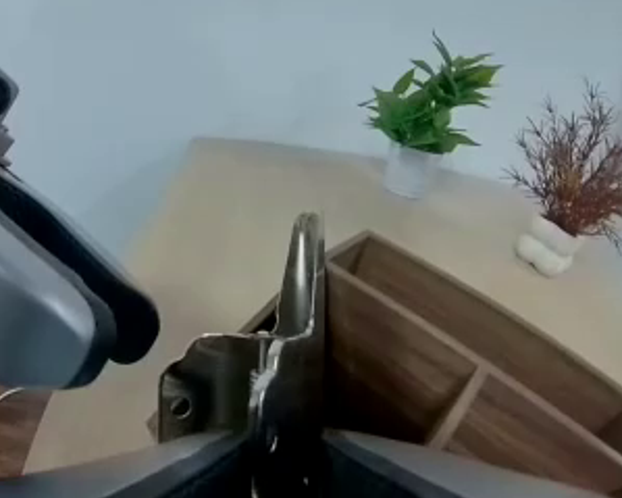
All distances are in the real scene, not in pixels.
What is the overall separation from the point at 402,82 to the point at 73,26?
0.735 meters

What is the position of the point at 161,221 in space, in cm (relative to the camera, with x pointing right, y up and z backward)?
(-19.4, 3.8, -38.3)

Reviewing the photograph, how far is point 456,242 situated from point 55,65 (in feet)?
3.137

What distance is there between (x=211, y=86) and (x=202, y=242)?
1.685ft

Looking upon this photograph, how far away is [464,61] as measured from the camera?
0.486 metres

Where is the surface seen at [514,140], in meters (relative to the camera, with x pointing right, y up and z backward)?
(0.620, 0.335, -0.861)

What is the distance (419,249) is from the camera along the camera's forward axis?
0.439 metres

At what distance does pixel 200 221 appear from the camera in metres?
0.399

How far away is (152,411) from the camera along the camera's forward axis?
0.586ft

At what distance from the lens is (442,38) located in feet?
2.255

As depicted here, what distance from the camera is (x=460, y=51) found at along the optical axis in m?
0.706

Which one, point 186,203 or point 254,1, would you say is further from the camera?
point 254,1

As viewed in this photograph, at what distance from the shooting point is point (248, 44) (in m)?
0.648

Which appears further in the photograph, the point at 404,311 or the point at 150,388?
the point at 150,388

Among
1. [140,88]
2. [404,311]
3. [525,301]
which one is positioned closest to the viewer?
[404,311]

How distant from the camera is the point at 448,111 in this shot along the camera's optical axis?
20.33 inches

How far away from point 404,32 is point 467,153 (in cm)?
38.2

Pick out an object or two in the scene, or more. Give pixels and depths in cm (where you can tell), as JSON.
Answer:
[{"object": "dry twig plant", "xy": [585, 182]}, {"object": "green potted plant", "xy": [427, 111], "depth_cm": 50.8}]
